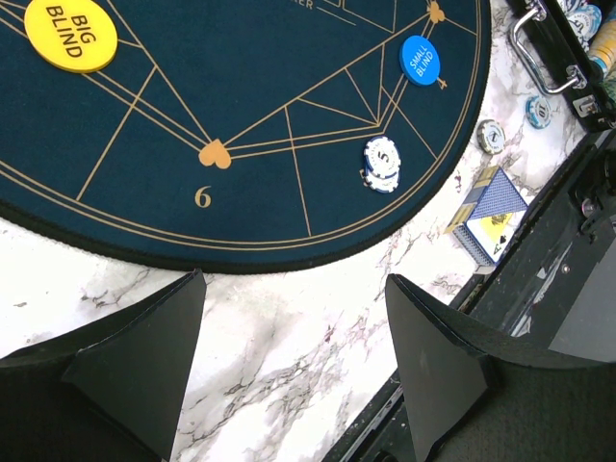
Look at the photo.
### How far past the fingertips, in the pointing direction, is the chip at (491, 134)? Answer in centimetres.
About 27.9 cm.

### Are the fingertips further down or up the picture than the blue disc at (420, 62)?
Down.

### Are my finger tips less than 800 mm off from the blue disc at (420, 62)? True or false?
True.

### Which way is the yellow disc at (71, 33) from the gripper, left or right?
Left.

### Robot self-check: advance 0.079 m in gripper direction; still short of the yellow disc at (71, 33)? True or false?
True.

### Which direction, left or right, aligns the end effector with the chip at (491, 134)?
Right.

